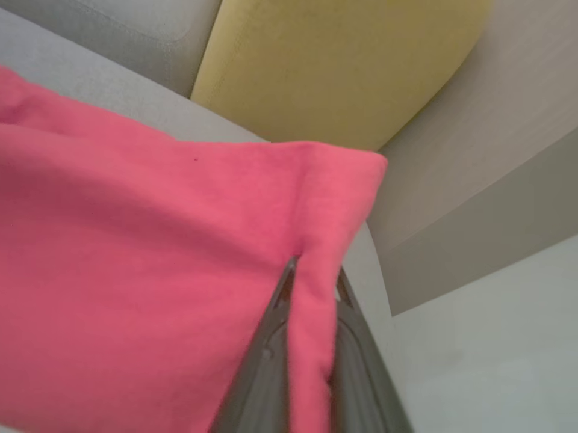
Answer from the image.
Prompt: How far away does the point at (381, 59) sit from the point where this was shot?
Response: Looks like 393 millimetres.

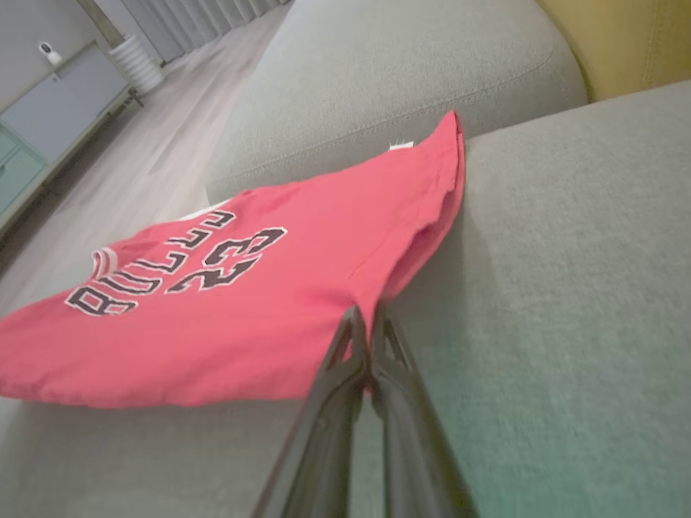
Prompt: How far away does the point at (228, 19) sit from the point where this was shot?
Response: Looks like 3319 millimetres.

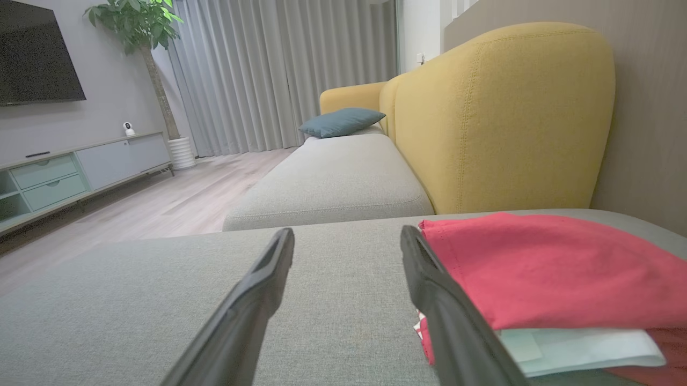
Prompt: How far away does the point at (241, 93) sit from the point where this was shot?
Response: Looks like 3596 millimetres.

